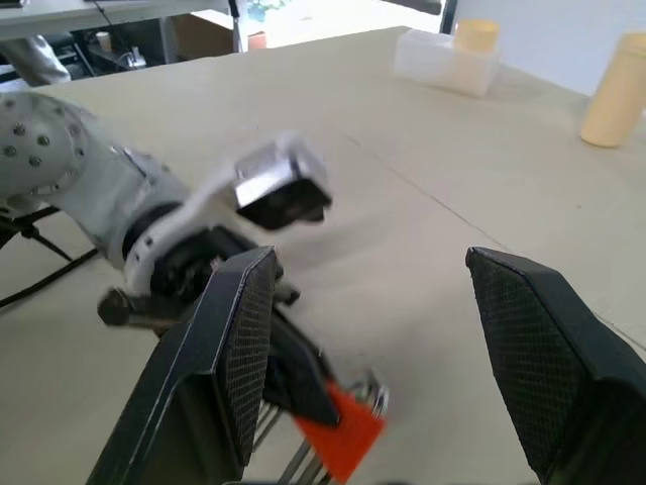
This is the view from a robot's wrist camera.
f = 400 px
**Question:** Seen from the camera, which is farther off, the spot at (x=159, y=288) or the spot at (x=181, y=341)? Use a full sentence.
**Answer:** Depth comparison of the spot at (x=159, y=288) and the spot at (x=181, y=341): the farther is the spot at (x=159, y=288).

**Question:** Give the 3D distance separating the spot at (x=159, y=288) and the spot at (x=181, y=341). I need it in cm. A rough figure will do. Use a full sentence.
**Answer:** From the spot at (x=159, y=288) to the spot at (x=181, y=341) it is 14 centimeters.

**Question:** How far is the spot at (x=481, y=269) from me, looking through this camera? I need it in cm. A rough figure will do. Use a full sentence.
**Answer:** The depth at the spot at (x=481, y=269) is 9 centimeters.

